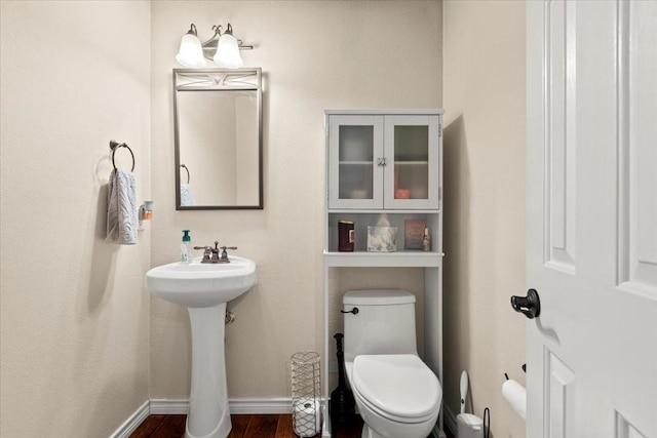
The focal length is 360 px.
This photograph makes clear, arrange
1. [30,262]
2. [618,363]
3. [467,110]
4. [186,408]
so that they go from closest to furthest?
[618,363] < [30,262] < [467,110] < [186,408]

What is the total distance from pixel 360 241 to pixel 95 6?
1791mm

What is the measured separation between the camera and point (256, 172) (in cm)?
216

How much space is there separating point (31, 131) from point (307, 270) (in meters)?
1.44

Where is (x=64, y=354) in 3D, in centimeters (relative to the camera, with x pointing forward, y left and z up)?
(149, 110, -56)

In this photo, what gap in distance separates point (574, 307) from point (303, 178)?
5.55 feet

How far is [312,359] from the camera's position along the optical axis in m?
2.15

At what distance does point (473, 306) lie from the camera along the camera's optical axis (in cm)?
174

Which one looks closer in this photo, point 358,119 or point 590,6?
point 590,6

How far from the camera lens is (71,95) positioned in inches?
60.7

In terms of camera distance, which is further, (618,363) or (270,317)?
(270,317)

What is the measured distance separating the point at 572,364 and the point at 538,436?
256mm

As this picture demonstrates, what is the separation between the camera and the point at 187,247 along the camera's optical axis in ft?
6.82

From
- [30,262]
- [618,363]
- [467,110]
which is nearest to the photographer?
[618,363]

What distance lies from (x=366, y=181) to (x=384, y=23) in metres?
1.02

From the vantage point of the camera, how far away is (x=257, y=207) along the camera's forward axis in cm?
215

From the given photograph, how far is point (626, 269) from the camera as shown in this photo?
51cm

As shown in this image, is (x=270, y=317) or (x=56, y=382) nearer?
(x=56, y=382)

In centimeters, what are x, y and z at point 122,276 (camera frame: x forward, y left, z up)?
(190, 109, -31)

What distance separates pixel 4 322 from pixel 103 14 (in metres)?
1.45

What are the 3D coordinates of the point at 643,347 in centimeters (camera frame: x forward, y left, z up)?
(47, -41, -17)

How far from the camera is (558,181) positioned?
2.32 ft

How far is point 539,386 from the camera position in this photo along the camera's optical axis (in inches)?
31.2
